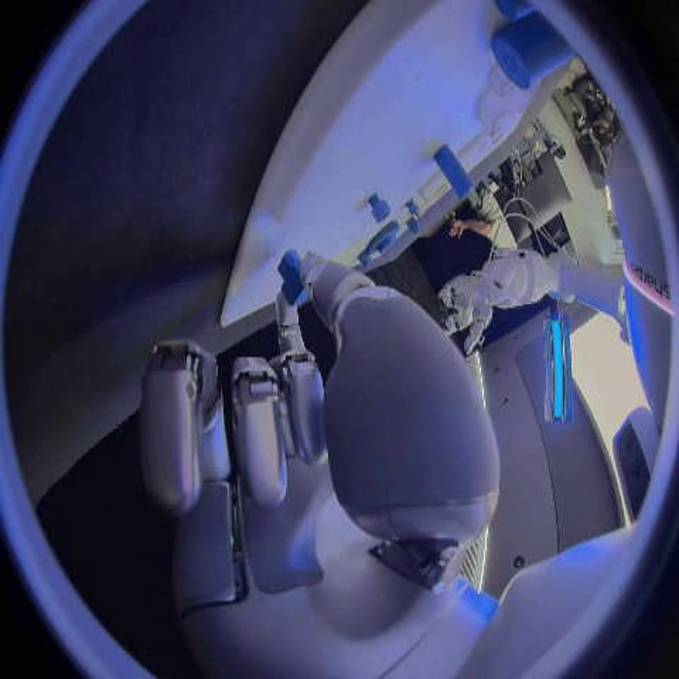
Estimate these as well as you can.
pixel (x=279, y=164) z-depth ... 7 centimetres
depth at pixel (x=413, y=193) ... 20 centimetres
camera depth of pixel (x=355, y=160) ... 8 centimetres
